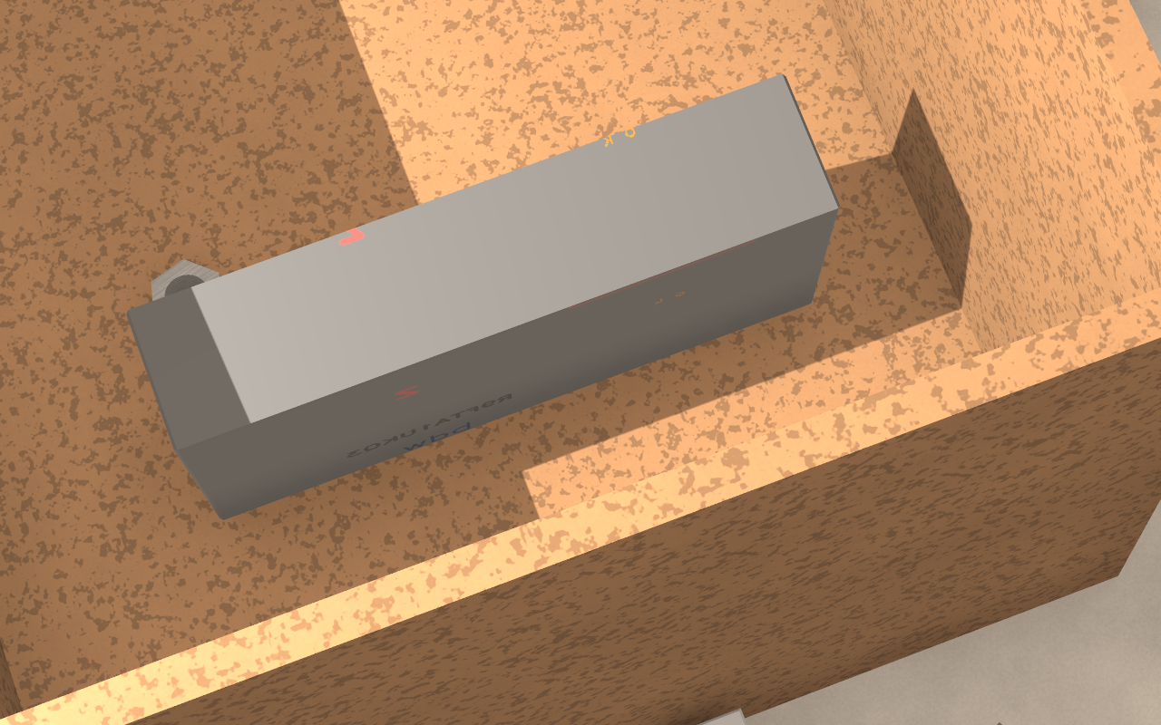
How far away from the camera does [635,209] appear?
716mm

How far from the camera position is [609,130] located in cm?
82.4

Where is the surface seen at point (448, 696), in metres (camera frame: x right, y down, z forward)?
(-0.029, 0.073, 0.625)

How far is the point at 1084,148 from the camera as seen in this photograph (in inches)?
24.71

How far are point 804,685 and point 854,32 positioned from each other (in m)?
0.19

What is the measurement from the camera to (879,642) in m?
0.74

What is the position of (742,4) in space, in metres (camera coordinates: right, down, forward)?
(0.047, -0.105, 0.835)

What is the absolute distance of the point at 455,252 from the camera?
2.339 ft

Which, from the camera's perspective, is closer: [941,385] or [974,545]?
[941,385]

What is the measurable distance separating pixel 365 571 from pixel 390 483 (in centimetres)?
2.6

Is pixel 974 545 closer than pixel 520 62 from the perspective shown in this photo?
Yes

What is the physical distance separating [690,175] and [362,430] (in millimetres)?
112

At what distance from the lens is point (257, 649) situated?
0.56 metres

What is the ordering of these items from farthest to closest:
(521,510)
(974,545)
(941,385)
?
(521,510) → (974,545) → (941,385)

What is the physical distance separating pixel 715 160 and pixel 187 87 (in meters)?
0.19

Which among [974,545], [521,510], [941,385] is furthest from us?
[521,510]

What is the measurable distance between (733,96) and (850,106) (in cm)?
10.8

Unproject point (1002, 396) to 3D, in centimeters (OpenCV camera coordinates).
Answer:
(8.3, 0.7, 56.6)

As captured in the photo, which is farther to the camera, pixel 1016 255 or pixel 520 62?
pixel 520 62

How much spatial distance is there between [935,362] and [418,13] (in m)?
0.18

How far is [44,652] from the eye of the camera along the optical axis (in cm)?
77.9

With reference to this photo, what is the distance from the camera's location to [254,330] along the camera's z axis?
27.89 inches

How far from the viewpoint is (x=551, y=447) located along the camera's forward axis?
79.3 cm
